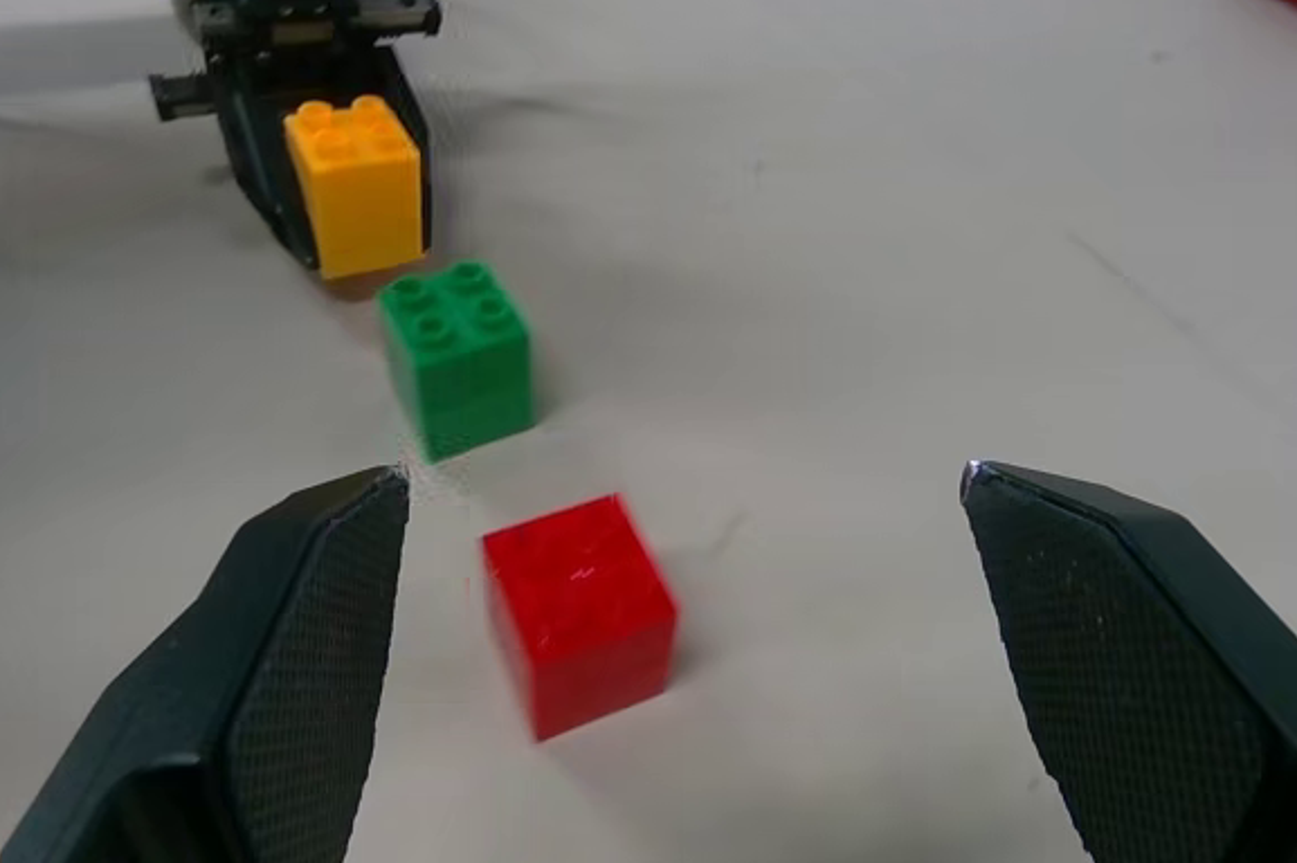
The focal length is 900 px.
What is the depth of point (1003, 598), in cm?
9.5
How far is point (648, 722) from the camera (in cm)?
18.2
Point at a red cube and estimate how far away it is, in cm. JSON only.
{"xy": [581, 605], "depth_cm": 15.9}
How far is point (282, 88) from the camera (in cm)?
28.0
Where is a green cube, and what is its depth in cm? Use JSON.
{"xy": [461, 362], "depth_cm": 20.8}
